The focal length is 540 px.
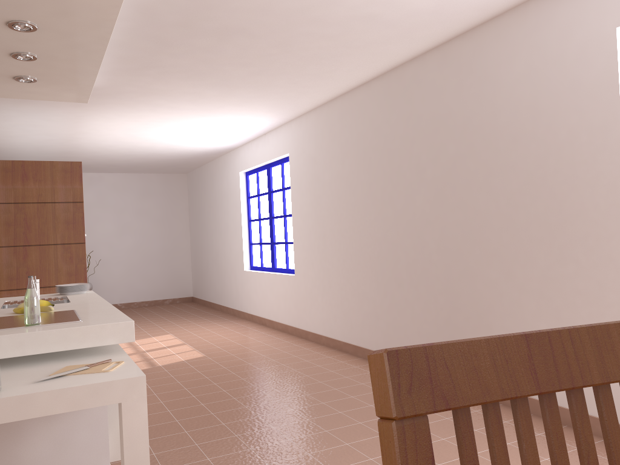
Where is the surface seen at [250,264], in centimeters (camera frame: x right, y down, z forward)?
(-86, 46, 782)

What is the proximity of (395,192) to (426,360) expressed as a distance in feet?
13.4

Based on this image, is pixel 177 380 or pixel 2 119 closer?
pixel 177 380

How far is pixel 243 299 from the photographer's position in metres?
7.87

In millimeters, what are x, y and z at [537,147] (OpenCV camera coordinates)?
(1353, -505, 3188)

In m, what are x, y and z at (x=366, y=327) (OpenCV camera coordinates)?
(0.52, 0.88, 4.94)

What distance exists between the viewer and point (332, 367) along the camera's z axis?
4.69m

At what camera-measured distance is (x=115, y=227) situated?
9.85 m

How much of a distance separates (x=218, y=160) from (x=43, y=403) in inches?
274

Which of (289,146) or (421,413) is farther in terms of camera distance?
(289,146)

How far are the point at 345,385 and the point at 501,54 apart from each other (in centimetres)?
258

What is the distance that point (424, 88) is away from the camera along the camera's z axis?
4083 mm

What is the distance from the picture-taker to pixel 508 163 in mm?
3393

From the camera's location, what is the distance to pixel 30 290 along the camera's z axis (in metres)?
2.54

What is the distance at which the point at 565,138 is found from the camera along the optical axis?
3020mm

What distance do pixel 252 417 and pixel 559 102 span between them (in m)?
2.67

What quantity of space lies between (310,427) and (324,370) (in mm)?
1359

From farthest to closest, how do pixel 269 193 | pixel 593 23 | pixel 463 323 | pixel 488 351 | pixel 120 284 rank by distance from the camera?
pixel 120 284 > pixel 269 193 > pixel 463 323 > pixel 593 23 > pixel 488 351

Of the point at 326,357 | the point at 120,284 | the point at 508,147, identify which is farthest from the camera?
the point at 120,284

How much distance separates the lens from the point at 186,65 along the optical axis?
4060 mm

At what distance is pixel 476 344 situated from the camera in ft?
1.54

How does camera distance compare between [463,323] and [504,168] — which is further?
[463,323]

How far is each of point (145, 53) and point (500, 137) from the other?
249 cm
